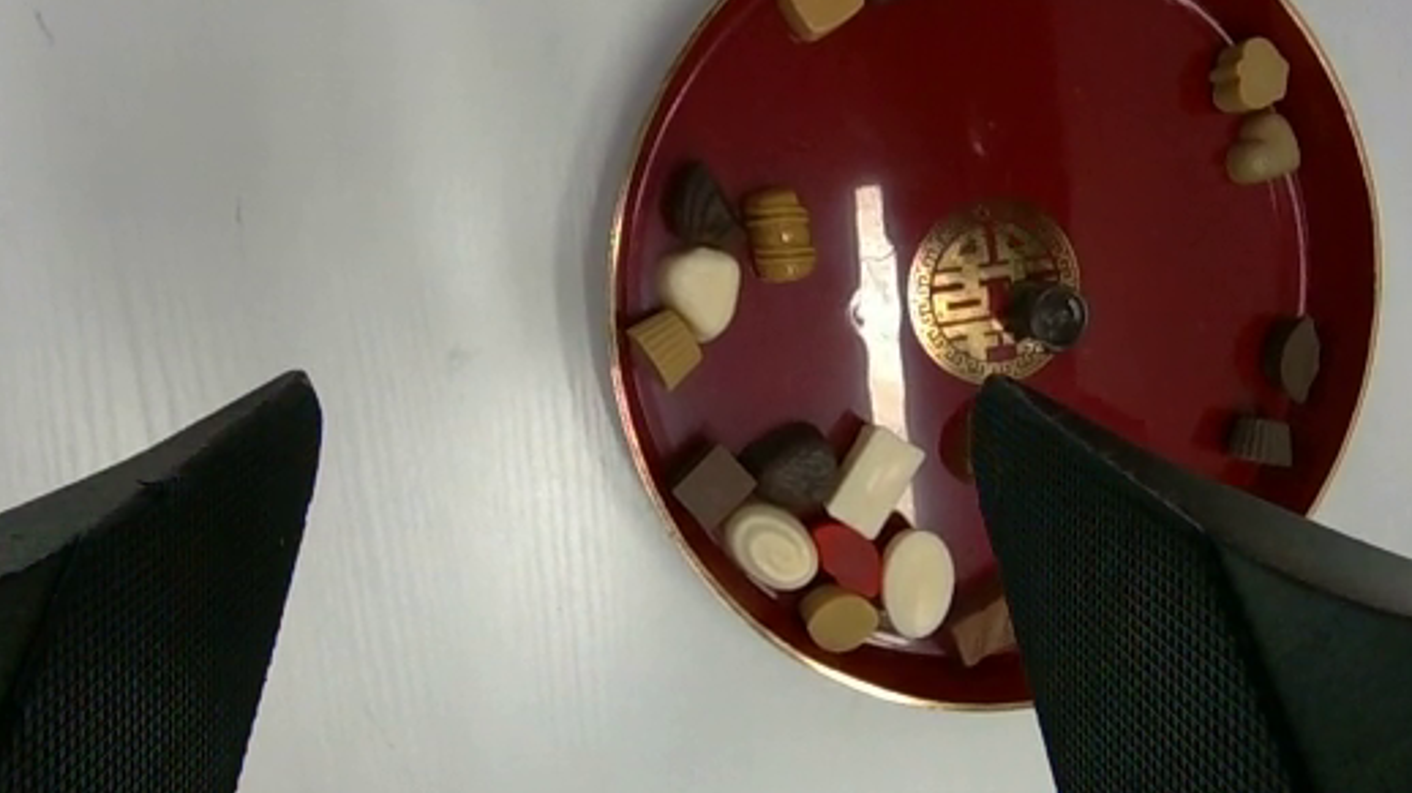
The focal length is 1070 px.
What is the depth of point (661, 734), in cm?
38.6
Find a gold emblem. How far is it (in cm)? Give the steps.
Position in the image: (982, 252)
Endpoints: (958, 374), (1021, 203)
Span in the image = √((1021 - 958)² + (374 - 203)²) = 182 px
Physical span ≈ 6.8 cm
Depth = focal length · physical span / span in the image = 1070 · 6.8 / 182 = 40.0 cm
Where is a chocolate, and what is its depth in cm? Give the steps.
Position in the image: (794, 464)
Endpoints: (774, 430), (815, 511)
Span in the image = √((815 - 774)² + (511 - 430)²) = 91 px
Physical span ≈ 3.1 cm
Depth = focal length · physical span / span in the image = 1070 · 3.1 / 91 = 36.5 cm
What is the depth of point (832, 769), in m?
0.401
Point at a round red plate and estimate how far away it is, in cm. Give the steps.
Position in the image: (1020, 104)
Endpoints: (652, 491), (1316, 43)
Span in the image = √((1316 - 652)² + (491 - 43)²) = 801 px
Physical span ≈ 29.7 cm
Depth = focal length · physical span / span in the image = 1070 · 29.7 / 801 = 39.7 cm
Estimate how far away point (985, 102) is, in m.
0.395
